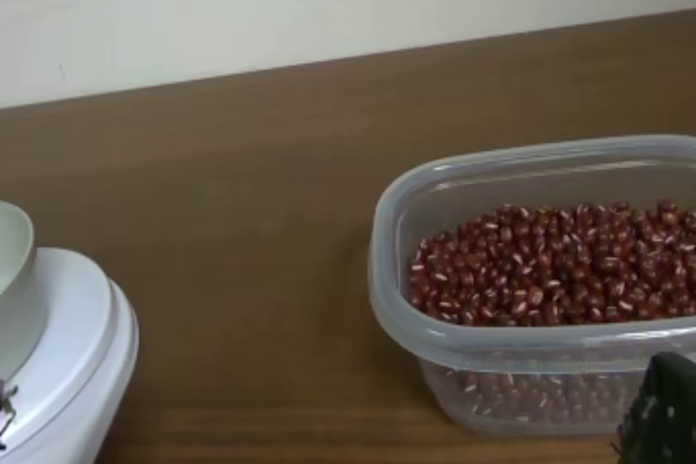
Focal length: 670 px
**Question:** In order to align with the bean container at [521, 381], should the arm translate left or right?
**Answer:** right

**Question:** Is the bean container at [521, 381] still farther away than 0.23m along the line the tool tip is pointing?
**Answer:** no

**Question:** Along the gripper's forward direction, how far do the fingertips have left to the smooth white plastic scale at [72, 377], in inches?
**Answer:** approximately 5.7in

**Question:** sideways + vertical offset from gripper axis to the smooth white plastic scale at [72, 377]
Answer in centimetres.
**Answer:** left 11.0cm, down 14.2cm

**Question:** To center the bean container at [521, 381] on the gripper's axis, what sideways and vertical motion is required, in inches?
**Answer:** right 2.7in, down 4.0in

